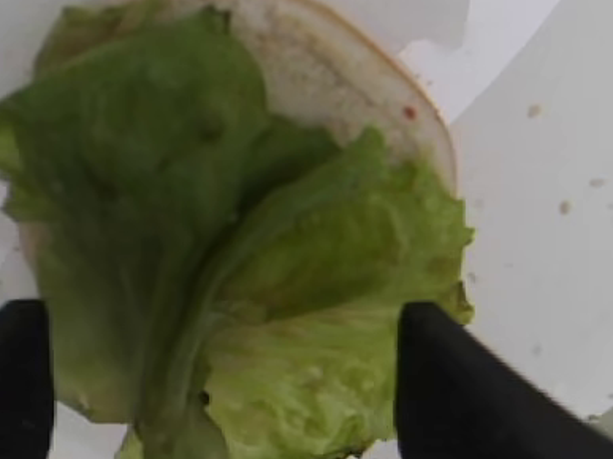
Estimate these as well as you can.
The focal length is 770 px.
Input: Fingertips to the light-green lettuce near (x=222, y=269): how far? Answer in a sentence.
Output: It's 17 millimeters.
